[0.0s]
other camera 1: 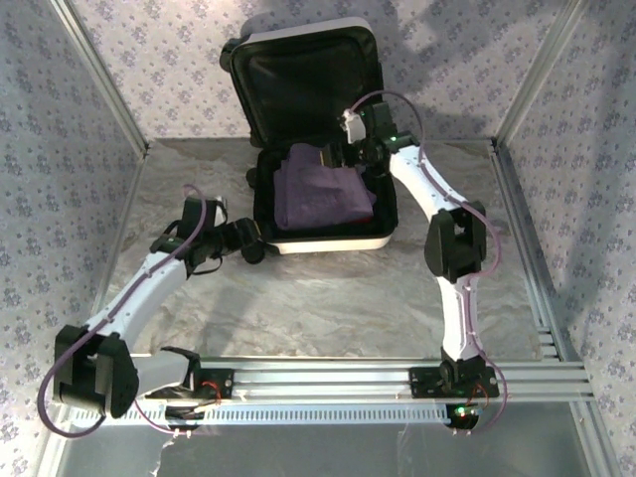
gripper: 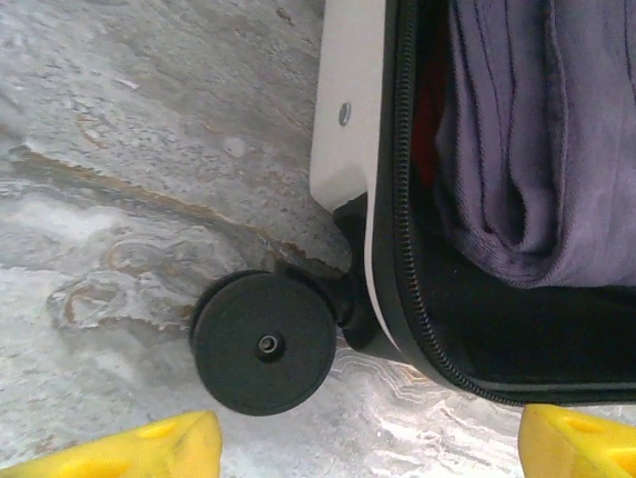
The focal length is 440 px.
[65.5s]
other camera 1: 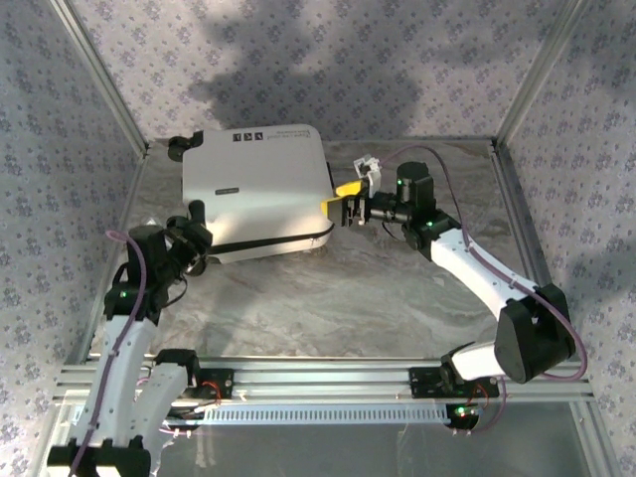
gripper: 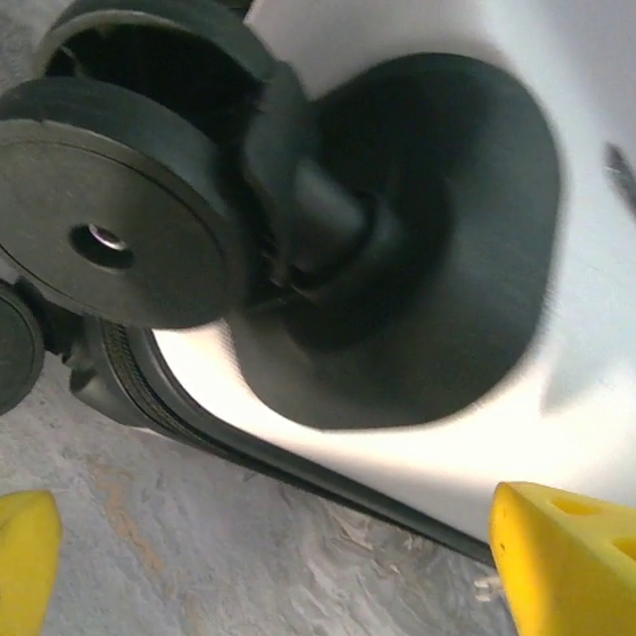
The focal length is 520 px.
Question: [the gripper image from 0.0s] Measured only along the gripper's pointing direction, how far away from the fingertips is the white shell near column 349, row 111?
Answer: 0.125 m ahead.

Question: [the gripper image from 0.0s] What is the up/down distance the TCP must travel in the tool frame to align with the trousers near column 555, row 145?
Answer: Estimate: 0.040 m up.

